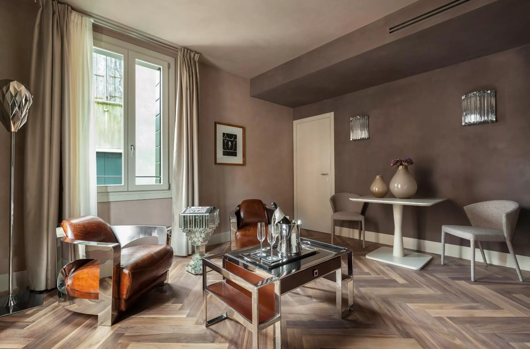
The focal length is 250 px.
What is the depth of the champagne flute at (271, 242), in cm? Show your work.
Edge pixels: (272, 225), (271, 260)
True span: about 26.8 cm
Span in the image = sqrt((272 - 271)^2 + (260 - 225)^2) = 35 px
Distance = focal length * true span / span in the image = 250 * 26.8 / 35 = 191.4 cm
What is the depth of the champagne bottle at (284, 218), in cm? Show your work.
Edge pixels: (274, 202), (274, 223)
True span: about 16.5 cm
Span in the image = 223 - 202 = 21 px
Distance = focal length * true span / span in the image = 250 * 16.5 / 21 = 196.4 cm
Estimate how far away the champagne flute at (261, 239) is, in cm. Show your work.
Edge pixels: (261, 222), (261, 255)
True span: about 25.0 cm
Span in the image = 255 - 222 = 33 px
Distance = focal length * true span / span in the image = 250 * 25.0 / 33 = 189.4 cm
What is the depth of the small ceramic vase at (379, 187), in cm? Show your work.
Edge pixels: (379, 175), (379, 197)
True span: about 30.5 cm
Span in the image = 197 - 175 = 22 px
Distance = focal length * true span / span in the image = 250 * 30.5 / 22 = 346.6 cm
